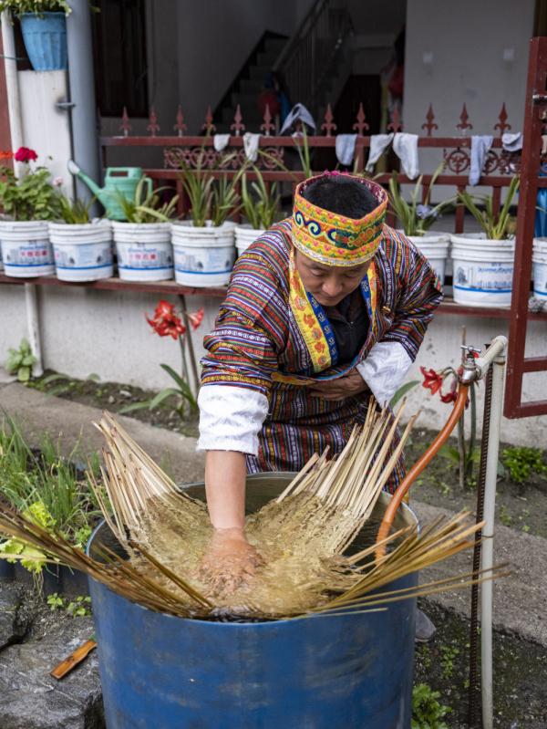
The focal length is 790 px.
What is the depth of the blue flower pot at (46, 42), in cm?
451.2
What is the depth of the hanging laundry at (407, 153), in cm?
416.4
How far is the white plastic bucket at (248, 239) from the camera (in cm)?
411.7
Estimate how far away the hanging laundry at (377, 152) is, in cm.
418.0
